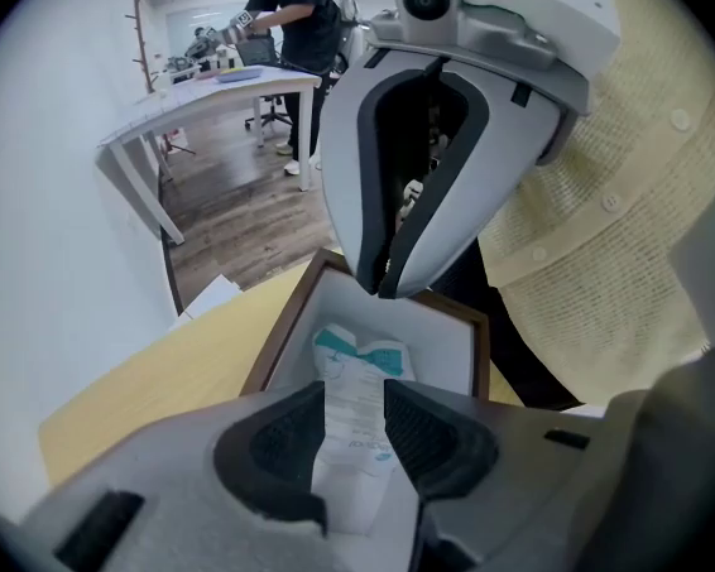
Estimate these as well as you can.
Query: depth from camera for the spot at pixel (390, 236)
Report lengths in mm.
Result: I'd say 79 mm.
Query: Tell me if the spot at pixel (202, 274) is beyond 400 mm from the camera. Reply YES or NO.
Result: YES
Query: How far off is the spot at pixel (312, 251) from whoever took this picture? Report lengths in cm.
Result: Its depth is about 102.0 cm.
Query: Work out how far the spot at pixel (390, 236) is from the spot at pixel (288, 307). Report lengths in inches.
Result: Roughly 2.4 in in a straight line.
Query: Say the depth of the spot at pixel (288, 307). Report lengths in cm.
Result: About 9.2 cm.
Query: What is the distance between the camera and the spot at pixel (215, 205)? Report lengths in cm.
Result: Its depth is about 101.9 cm.
